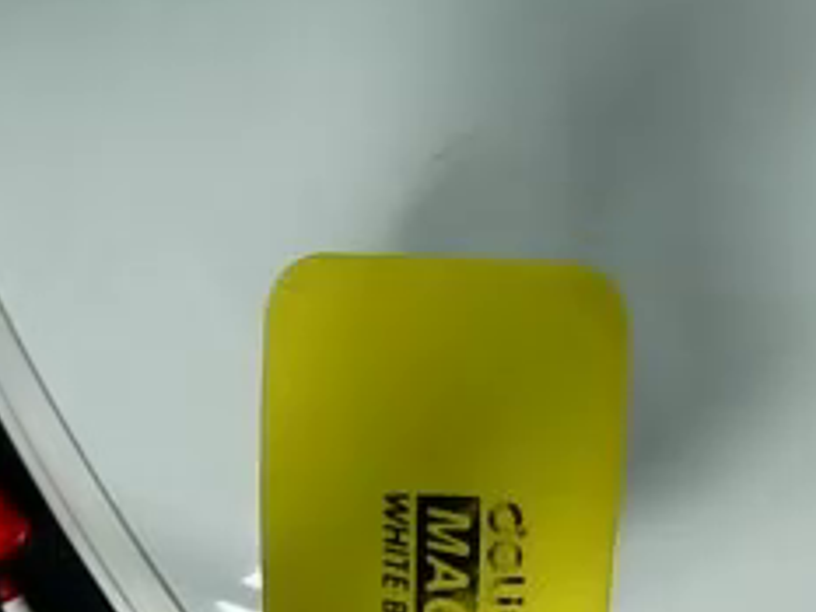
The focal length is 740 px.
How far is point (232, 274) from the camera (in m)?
0.18
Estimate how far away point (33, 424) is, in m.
0.18
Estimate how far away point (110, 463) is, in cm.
17.9
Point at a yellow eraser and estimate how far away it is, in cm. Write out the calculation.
Pixel: (446, 400)
Opposite edges: (265, 595), (609, 603)
Span in pixels = sqrt((609 - 265)**2 + (603 - 595)**2) = 344 px
True span ~ 4.3 cm
Depth = focal length * true span / span in pixels = 740 * 4.3 / 344 = 9.2 cm
